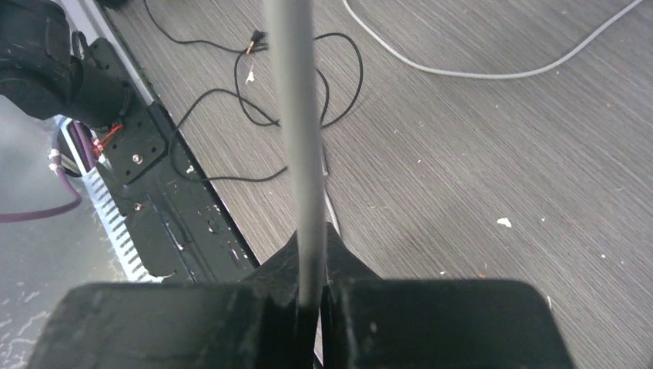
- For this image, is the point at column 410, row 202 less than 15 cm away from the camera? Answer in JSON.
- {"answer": false}
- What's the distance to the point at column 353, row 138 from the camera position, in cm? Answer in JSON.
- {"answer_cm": 31}
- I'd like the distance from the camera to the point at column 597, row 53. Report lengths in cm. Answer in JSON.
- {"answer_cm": 26}
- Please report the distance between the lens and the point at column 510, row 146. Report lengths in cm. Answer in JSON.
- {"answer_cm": 27}
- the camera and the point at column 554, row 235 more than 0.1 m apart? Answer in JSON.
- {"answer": true}
